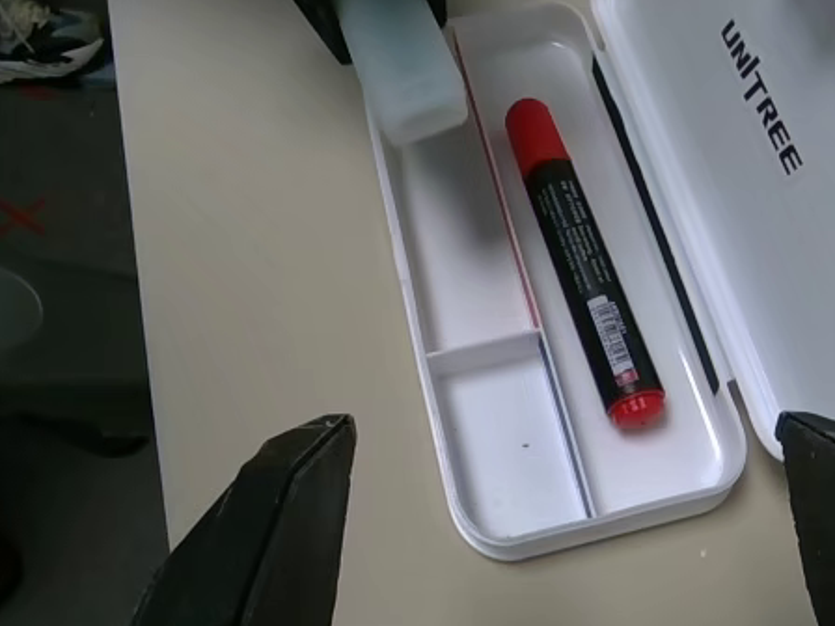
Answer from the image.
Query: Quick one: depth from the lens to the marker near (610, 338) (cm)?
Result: 22.1 cm
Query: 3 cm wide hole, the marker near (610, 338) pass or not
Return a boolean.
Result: True
